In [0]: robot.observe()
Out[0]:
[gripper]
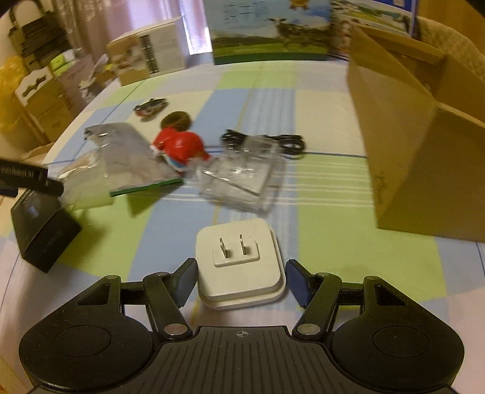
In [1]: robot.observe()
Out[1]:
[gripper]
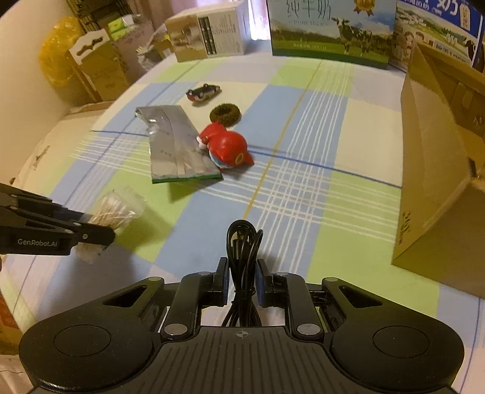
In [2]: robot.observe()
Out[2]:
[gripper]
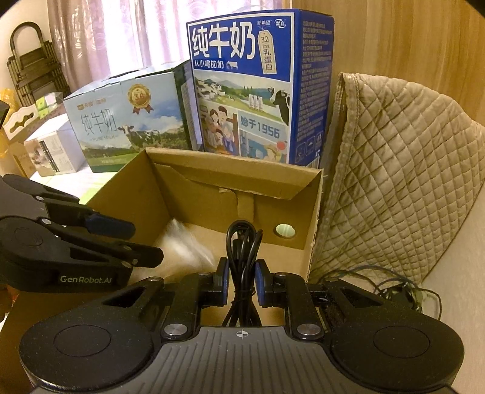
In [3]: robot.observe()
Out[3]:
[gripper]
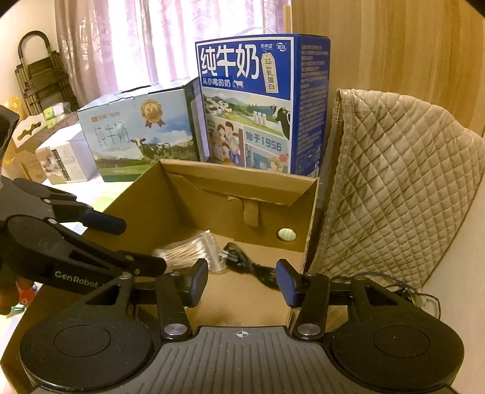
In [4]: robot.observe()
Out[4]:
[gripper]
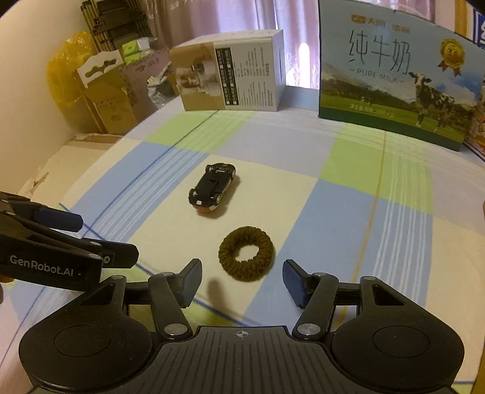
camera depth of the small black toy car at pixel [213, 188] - 22.5 centimeters.
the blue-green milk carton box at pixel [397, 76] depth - 22.1 centimeters.
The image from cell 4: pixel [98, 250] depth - 11.4 centimeters.
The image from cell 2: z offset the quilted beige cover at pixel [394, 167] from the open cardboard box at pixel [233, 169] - 11.9 centimeters.
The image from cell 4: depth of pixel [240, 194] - 24.2 centimeters.
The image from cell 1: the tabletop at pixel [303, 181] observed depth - 24.7 centimeters.
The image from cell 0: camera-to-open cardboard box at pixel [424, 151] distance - 10.8 centimeters.
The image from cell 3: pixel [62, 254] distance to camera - 9.3 centimeters.
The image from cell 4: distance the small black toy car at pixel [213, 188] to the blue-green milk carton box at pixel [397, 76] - 29.8 centimeters.
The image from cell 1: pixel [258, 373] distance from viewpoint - 4.2 centimeters.
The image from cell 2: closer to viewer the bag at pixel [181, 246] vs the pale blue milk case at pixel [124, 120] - The bag.
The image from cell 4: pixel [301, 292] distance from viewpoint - 10.4 centimeters.
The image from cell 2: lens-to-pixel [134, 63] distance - 111.1 centimeters.
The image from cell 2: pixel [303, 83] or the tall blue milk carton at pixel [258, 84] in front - Pixel [303, 83].
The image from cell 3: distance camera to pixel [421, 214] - 41.1 centimeters.
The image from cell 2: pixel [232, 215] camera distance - 28.2 centimeters.
